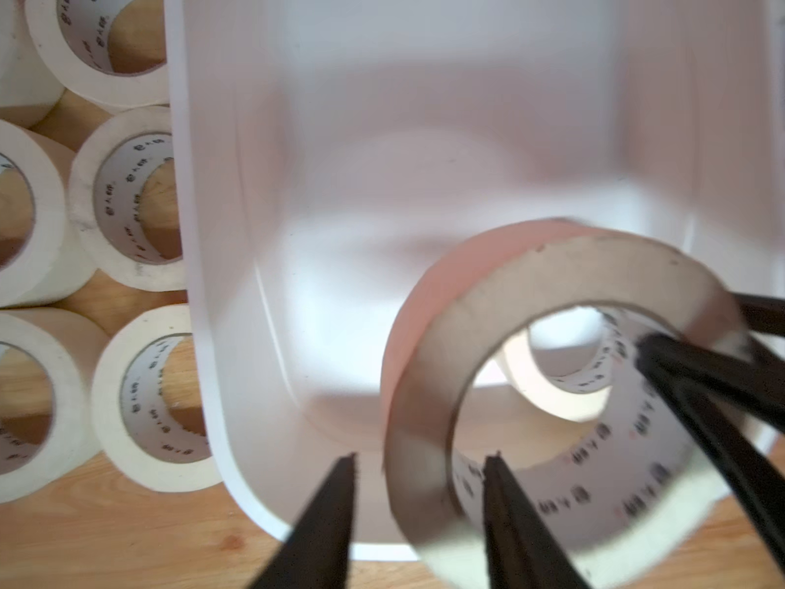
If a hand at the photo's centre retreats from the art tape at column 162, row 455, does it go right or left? right
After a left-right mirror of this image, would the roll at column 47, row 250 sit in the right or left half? right
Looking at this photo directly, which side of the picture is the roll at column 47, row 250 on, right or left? left
